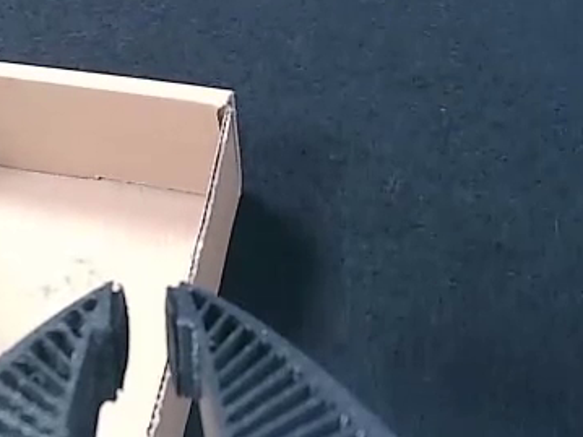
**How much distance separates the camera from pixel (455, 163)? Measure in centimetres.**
approximately 24.8cm

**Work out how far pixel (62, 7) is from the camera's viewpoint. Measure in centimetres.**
approximately 28.8cm

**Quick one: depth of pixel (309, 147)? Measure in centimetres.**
approximately 25.3cm

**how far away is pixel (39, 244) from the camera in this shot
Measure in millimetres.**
approximately 236mm

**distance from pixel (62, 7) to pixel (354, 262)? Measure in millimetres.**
approximately 159mm

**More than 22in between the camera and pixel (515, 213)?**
no

